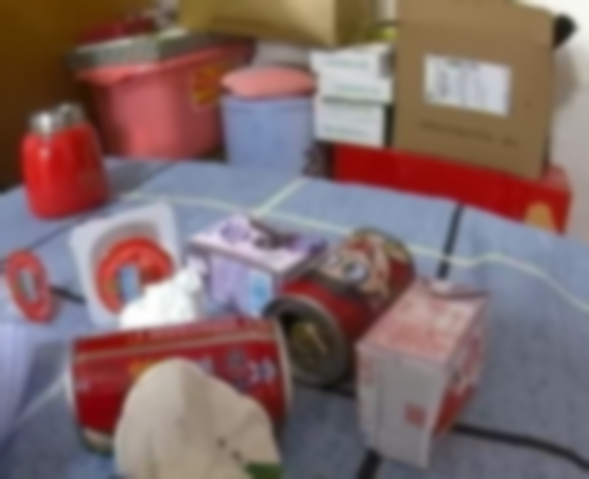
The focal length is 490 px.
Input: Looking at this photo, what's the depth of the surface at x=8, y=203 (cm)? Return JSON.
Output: {"estimate_cm": 47.2}
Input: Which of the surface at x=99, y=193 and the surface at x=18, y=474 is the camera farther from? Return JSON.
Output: {"estimate": "surface at x=99, y=193"}
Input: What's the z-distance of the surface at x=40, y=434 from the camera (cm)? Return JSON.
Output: {"estimate_cm": 18.9}
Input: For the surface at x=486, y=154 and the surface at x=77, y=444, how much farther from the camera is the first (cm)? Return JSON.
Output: {"estimate_cm": 53.0}
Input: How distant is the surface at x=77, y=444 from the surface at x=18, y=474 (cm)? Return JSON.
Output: {"estimate_cm": 3.0}
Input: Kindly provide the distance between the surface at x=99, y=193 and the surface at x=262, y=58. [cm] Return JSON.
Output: {"estimate_cm": 67.3}
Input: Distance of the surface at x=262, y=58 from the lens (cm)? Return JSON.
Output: {"estimate_cm": 101.4}
